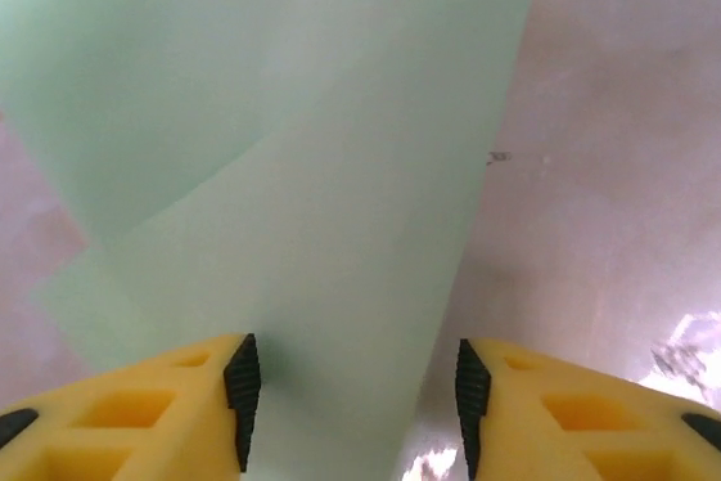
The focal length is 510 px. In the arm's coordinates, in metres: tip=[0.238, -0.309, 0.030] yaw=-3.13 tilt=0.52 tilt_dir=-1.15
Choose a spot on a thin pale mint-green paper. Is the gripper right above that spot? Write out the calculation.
Thin pale mint-green paper: pixel (149, 12)
Spot straight below the gripper: (376, 334)
Gap right in the image ≈ -0.058 m
Gap up in the image ≈ 0.077 m
Image right, in the arm's axes = (cos(yaw), sin(yaw)) = (cos(-3.13), sin(-3.13)) = (-1.000, -0.012)
Image up, in the arm's axes = (-sin(yaw), cos(yaw)) = (0.012, -1.000)
Move = gap right × image right + gap up × image up = -0.058 × (-1.000, -0.012) + 0.077 × (0.012, -1.000) = (0.059, -0.076) m
Target = tip + move = (0.238, -0.309) + (0.059, -0.076) = (0.297, -0.385) m
Length of the move = √(0.059² + (-0.076)²) = 0.096 m
Lined up (within 0.02 m)? 0.096 ≥ 0.02, so no
